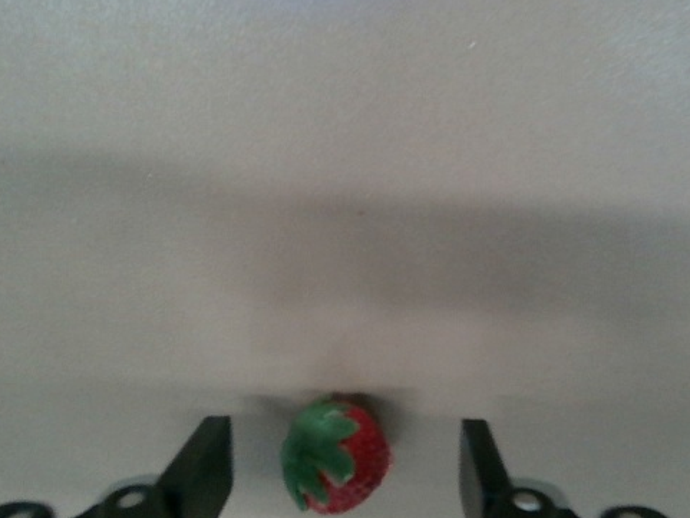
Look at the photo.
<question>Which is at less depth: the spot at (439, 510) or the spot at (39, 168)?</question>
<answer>Pretty sure it's the spot at (39, 168).</answer>
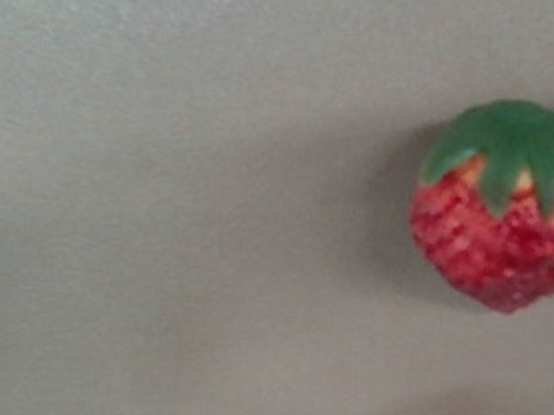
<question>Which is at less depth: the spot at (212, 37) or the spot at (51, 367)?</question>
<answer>Pretty sure it's the spot at (212, 37).</answer>
